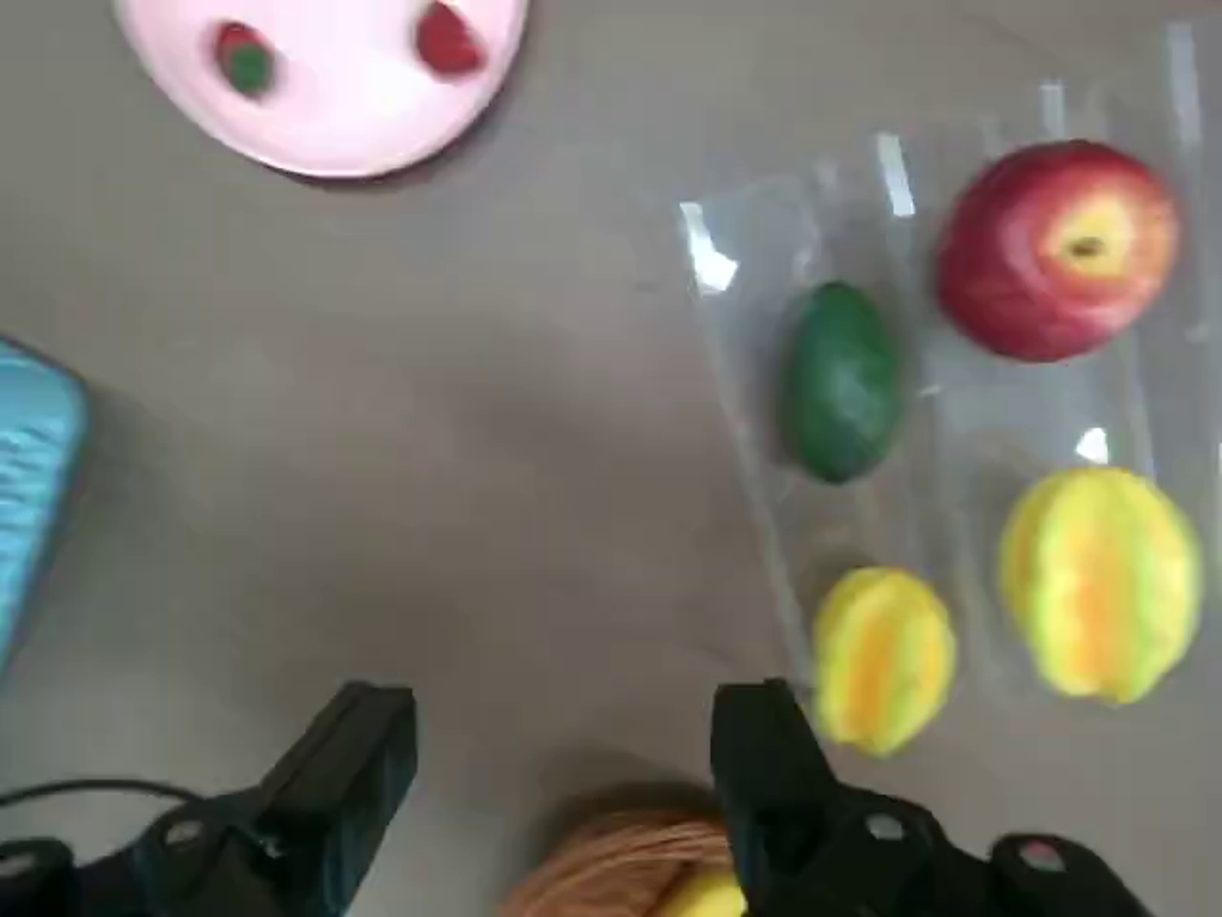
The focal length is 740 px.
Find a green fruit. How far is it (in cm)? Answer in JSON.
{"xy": [842, 379], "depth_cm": 34.4}
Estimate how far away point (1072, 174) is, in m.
0.254
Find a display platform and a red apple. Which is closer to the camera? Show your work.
Display platform: at (917, 480), depth ≈ 44.2 cm
Red apple: at (1051, 249), depth ≈ 25.7 cm
Comparison: 25.7 < 44.2
Answer: red apple
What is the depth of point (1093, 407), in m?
0.432
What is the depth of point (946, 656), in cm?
38.3
